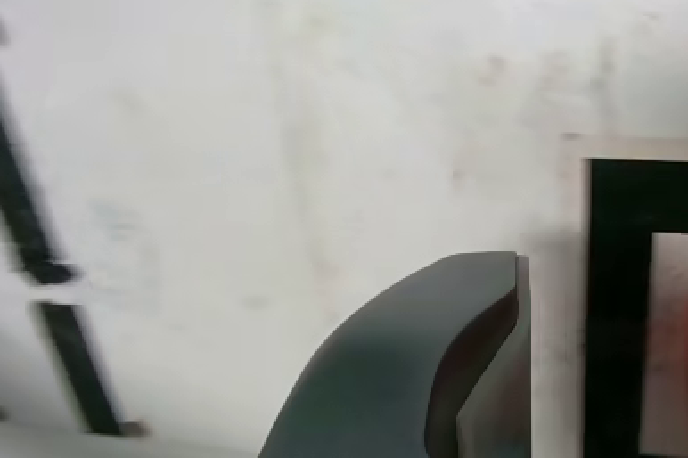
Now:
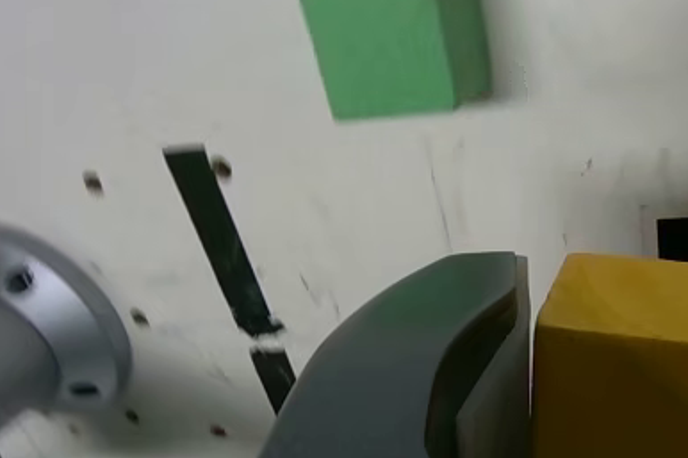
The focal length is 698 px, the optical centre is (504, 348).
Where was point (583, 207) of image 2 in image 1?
[486, 132]
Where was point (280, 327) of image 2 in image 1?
[78, 271]
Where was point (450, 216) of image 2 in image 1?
[298, 130]
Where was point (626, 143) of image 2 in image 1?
[552, 36]
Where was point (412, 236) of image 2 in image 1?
[248, 155]
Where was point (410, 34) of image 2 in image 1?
out of view
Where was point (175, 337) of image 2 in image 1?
out of view
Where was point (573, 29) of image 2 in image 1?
out of view
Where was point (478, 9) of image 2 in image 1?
out of view
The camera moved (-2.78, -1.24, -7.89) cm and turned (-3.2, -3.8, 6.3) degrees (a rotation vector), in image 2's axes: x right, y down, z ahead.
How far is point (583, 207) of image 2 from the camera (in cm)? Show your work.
Match in image 1: (486, 132)
Lens distortion: small
With the camera's turn undone = (486, 132) rotated by (3.2, 3.8, -6.3) degrees = (506, 90)
Parallax in y = 90 - 207 = -117 px
Pixels from centre = 90 - 348 = -258 px
Depth = (focal length * move down - pixels from centre * move ahead) / parallax = (698 * (-1.24) - (-258) * (-7.89)) / (-117) = (-865.52 - 2035.62) / (-117) = -2901.14 / (-117) = 24.8 cm
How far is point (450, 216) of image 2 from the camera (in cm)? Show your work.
Match in image 1: (298, 130)
Lens distortion: small
With the camera's turn undone = (298, 130) rotated by (3.2, 3.8, -6.3) degrees = (319, 113)
Parallax in x = 319 - 450 = -131 px
Pixels from centre = 319 - 504 = -185 px
Depth = (focal length * move right - pixels from centre * move ahead) / parallax = (698 * (-2.78) - (-185) * (-7.89)) / (-131) = (-1940.44 - 1459.65) / (-131) = -3400.09 / (-131) = 26.0 cm
